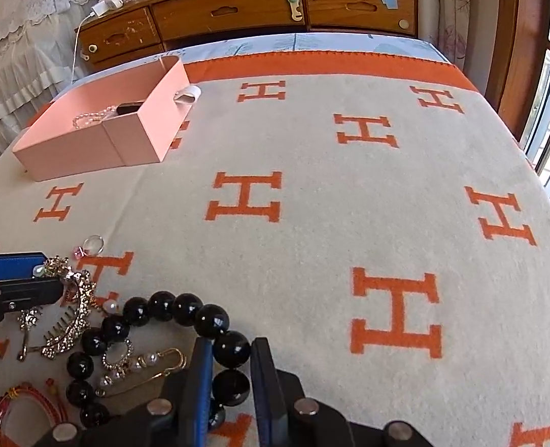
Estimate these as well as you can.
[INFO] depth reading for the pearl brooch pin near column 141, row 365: 13 cm
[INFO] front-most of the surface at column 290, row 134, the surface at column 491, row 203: the surface at column 491, row 203
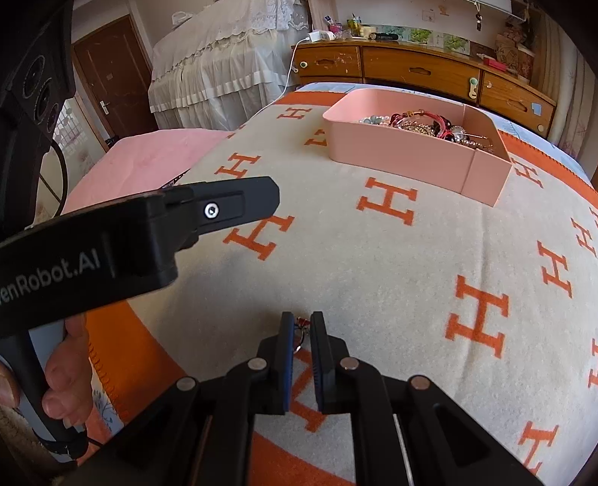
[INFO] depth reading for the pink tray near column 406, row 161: 18 cm
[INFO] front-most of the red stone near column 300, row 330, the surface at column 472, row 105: the red stone near column 300, row 330
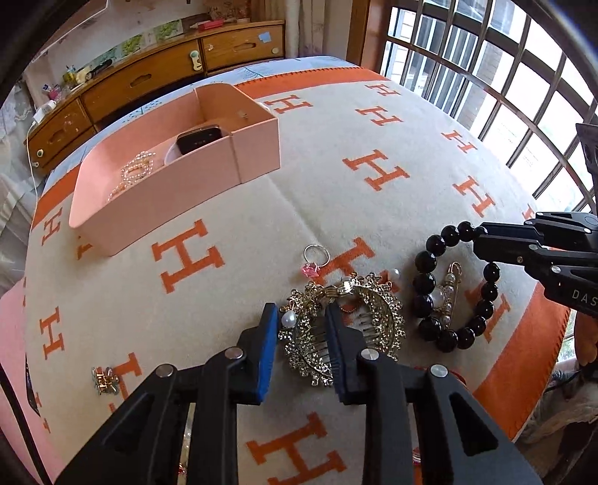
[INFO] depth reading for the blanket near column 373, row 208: 17 cm
